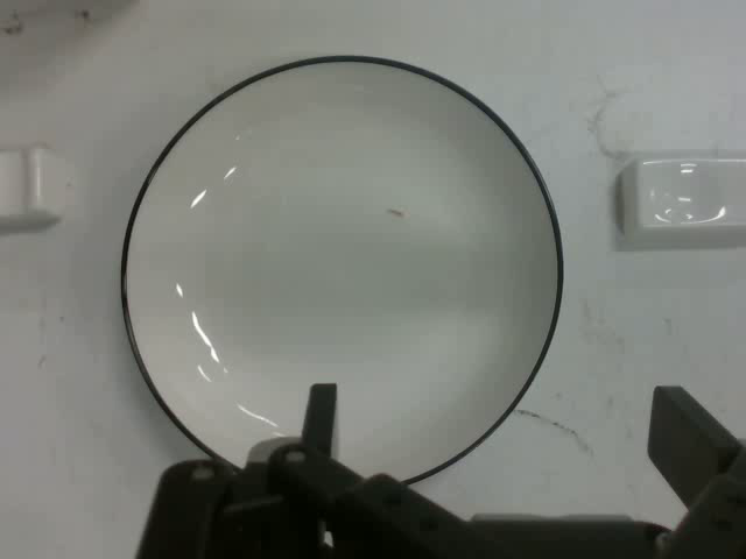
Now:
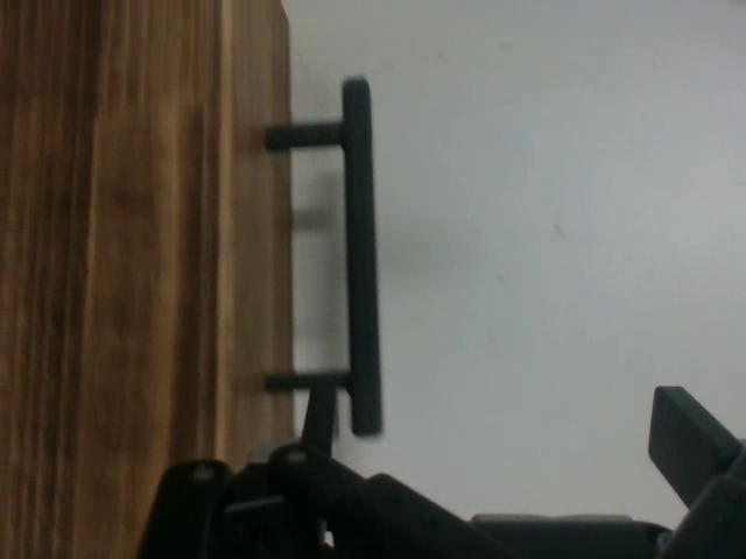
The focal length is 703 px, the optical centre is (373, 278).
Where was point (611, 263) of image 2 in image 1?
out of view
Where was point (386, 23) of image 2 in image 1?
out of view
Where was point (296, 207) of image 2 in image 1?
out of view
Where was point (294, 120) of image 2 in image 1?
out of view
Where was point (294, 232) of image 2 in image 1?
out of view
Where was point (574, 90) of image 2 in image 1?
out of view
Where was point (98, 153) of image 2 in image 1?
out of view
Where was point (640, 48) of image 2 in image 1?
out of view
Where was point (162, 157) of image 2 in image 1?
out of view
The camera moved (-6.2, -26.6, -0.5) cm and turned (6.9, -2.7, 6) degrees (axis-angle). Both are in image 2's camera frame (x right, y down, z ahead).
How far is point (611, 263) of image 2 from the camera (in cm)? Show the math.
Same point in image 1: out of view, so can't triangulate
Depth: about 39.2 cm
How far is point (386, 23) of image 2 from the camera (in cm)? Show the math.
Same point in image 1: out of view, so can't triangulate
Depth: about 44.9 cm
